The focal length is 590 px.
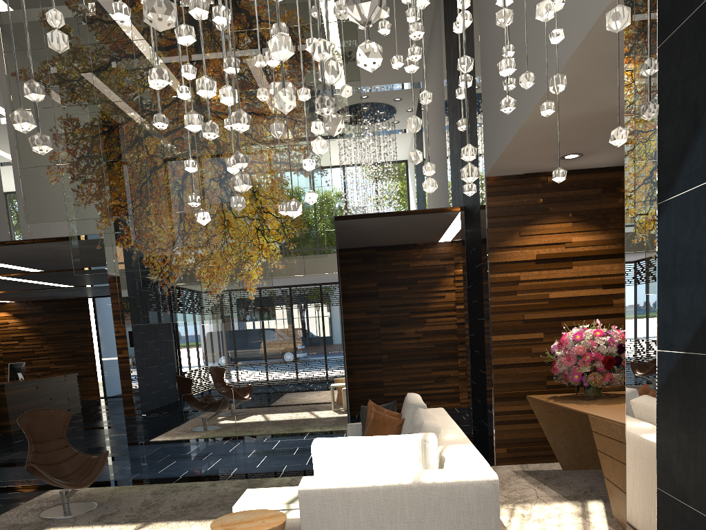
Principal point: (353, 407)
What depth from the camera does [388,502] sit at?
304 centimetres

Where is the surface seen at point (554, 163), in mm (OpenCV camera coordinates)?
(1788, -2168, 5271)

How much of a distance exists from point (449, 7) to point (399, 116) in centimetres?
128

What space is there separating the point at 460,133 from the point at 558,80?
5.92m

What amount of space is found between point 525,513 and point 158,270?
4.44 metres

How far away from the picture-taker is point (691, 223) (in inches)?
80.1

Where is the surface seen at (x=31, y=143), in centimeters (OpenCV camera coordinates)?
(-57, -47, 106)

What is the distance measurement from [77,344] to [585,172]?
570 inches

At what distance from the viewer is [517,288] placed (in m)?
5.72

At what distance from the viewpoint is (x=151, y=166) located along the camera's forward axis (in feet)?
20.2

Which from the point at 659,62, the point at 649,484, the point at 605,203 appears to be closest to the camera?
the point at 659,62

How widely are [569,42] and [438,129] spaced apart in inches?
156

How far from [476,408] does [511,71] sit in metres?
5.62

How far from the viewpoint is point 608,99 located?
12.4ft

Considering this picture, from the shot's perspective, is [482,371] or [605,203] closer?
[605,203]

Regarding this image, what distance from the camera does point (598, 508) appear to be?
4.46 meters

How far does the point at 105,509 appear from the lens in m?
5.34

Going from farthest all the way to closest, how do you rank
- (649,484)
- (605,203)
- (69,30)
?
(69,30) → (605,203) → (649,484)

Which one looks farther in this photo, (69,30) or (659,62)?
(69,30)

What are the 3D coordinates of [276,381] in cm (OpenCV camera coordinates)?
(-95, -32, 734)

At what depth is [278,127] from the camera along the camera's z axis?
169 centimetres

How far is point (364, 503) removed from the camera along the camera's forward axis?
3043 mm

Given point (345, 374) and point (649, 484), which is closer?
point (649, 484)
